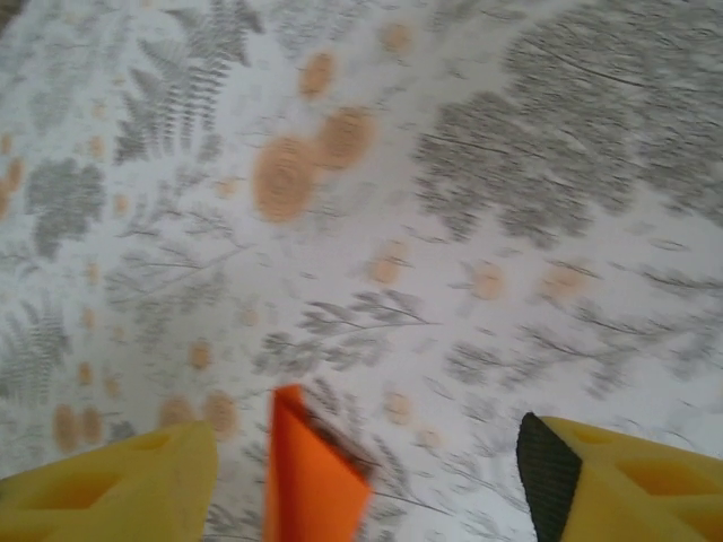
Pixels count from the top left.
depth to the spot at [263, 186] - 241 mm
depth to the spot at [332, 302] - 217 mm
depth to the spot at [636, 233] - 150 mm
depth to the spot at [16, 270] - 404 mm
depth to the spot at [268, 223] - 240 mm
